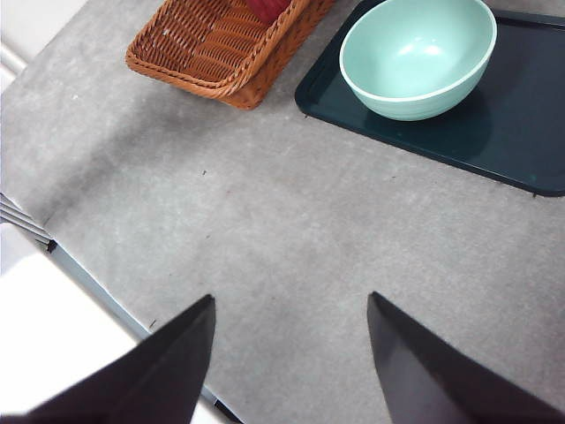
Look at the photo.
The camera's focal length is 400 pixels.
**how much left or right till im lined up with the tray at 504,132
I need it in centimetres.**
right by 17.0

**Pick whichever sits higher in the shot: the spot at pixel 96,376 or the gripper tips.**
The gripper tips

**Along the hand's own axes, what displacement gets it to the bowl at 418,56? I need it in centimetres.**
right by 12.0 / up by 7.1 / forward by 29.3

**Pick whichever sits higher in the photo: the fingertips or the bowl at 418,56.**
The bowl at 418,56

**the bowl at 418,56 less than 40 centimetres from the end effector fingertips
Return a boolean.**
True

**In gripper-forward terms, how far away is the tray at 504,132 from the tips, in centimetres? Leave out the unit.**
21.4

